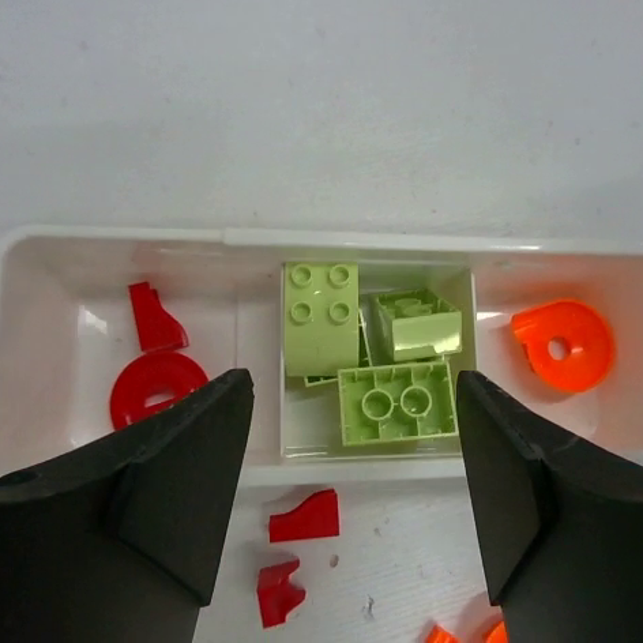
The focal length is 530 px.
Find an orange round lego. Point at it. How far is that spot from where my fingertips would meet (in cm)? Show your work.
Where the fingertips would meet: at (361, 381), depth ≈ 14.9 cm
Orange round lego: at (567, 342), depth ≈ 27.3 cm
Forward = object depth - fingertip depth = 27.3 - 14.9 = 12.4 cm
Right of the fingertips ≈ 10.1 cm
Down from the fingertips ≈ -0.7 cm
Straight-line distance = sqrt(forward^2 + right^2 + down^2) = sqrt(12.4^2 + 10.1^2 + (-0.7)^2) = 16.0 cm
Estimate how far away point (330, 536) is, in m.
0.242
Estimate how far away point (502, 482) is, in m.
0.103
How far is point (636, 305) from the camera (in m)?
0.258
